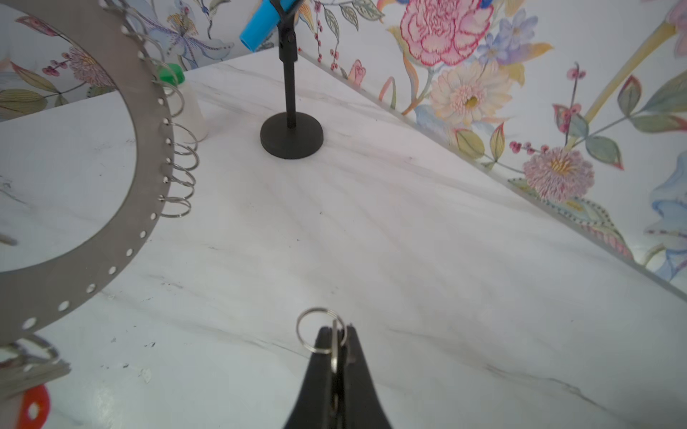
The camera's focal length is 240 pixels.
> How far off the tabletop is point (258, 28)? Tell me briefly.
Its height is 6.8 in.
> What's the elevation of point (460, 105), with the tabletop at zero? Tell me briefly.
Its height is 2.0 in.
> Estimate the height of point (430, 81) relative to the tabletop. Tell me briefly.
It's 2.6 in up.
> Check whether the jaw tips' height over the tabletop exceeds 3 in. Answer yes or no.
yes
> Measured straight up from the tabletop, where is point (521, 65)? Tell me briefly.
Its height is 5.5 in.
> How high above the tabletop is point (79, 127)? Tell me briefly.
It's 0.0 in up.
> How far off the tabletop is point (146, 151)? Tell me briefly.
It's 7.2 in up.
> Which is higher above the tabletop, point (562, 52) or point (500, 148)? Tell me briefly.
It's point (562, 52).
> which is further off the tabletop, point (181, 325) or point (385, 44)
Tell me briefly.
It's point (385, 44).
